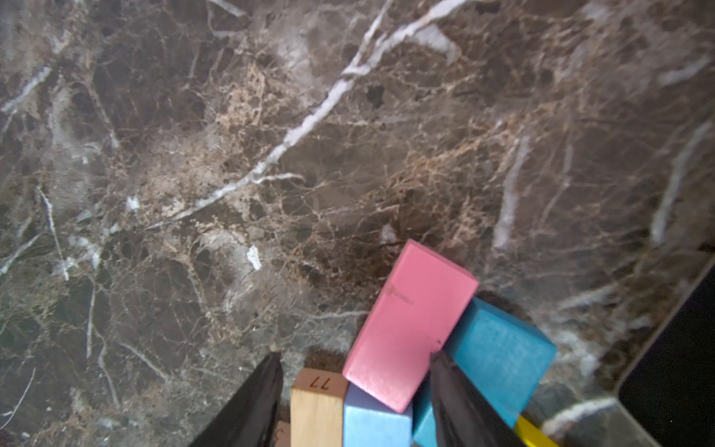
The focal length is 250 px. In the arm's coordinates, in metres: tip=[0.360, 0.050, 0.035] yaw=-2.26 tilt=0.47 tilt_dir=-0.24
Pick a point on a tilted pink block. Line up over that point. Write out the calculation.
Tilted pink block: pixel (410, 325)
Going straight down, the gripper lands at: (361, 352)
Error right in the image ~ 0.019 m
Error up in the image ~ 0.013 m
Image right, in the arm's axes = (cos(yaw), sin(yaw)) = (cos(-2.26), sin(-2.26)) = (-0.636, -0.772)
Image up, in the arm's axes = (-sin(yaw), cos(yaw)) = (0.772, -0.636)
Move = error right * image right + error up * image up = 0.019 * (-0.636, -0.772) + 0.013 * (0.772, -0.636) = (-0.002, -0.023) m
New position = tip + move = (0.360, 0.050) + (-0.002, -0.023) = (0.358, 0.027) m
Distance to move = sqrt((-0.002)**2 + (-0.023)**2) = 0.023 m
Lined up before the move (within 0.02 m)? 0.023 >= 0.02, so no
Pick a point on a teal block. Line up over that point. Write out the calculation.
Teal block: pixel (499, 352)
Going straight down, the gripper lands at: (361, 352)
Error right in the image ~ 0.052 m
Error up in the image ~ 0.006 m
Image right, in the arm's axes = (cos(yaw), sin(yaw)) = (cos(-2.26), sin(-2.26)) = (-0.636, -0.772)
Image up, in the arm's axes = (-sin(yaw), cos(yaw)) = (0.772, -0.636)
Move = error right * image right + error up * image up = 0.052 * (-0.636, -0.772) + 0.006 * (0.772, -0.636) = (-0.028, -0.044) m
New position = tip + move = (0.360, 0.050) + (-0.028, -0.044) = (0.332, 0.006) m
Distance to move = sqrt((-0.028)**2 + (-0.044)**2) = 0.052 m
Lined up before the move (within 0.02 m)? 0.052 >= 0.02, so no
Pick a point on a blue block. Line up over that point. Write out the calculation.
Blue block: pixel (375, 421)
Going straight down, the gripper lands at: (361, 352)
Error right in the image ~ 0.005 m
Error up in the image ~ -0.030 m
Image right, in the arm's axes = (cos(yaw), sin(yaw)) = (cos(-2.26), sin(-2.26)) = (-0.636, -0.772)
Image up, in the arm's axes = (-sin(yaw), cos(yaw)) = (0.772, -0.636)
Move = error right * image right + error up * image up = 0.005 * (-0.636, -0.772) + (-0.030) * (0.772, -0.636) = (-0.026, 0.015) m
New position = tip + move = (0.360, 0.050) + (-0.026, 0.015) = (0.334, 0.065) m
Distance to move = sqrt((-0.026)**2 + 0.015**2) = 0.030 m
Lined up before the move (within 0.02 m)? 0.030 >= 0.02, so no
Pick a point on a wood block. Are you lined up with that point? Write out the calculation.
Wood block: pixel (317, 410)
Going straight down, the gripper lands at: (361, 352)
Error right in the image ~ -0.021 m
Error up in the image ~ -0.028 m
Image right, in the arm's axes = (cos(yaw), sin(yaw)) = (cos(-2.26), sin(-2.26)) = (-0.636, -0.772)
Image up, in the arm's axes = (-sin(yaw), cos(yaw)) = (0.772, -0.636)
Move = error right * image right + error up * image up = -0.021 * (-0.636, -0.772) + (-0.028) * (0.772, -0.636) = (-0.008, 0.034) m
New position = tip + move = (0.360, 0.050) + (-0.008, 0.034) = (0.352, 0.084) m
Distance to move = sqrt((-0.008)**2 + 0.034**2) = 0.035 m
Lined up (within 0.02 m)? 0.035 >= 0.02, so no
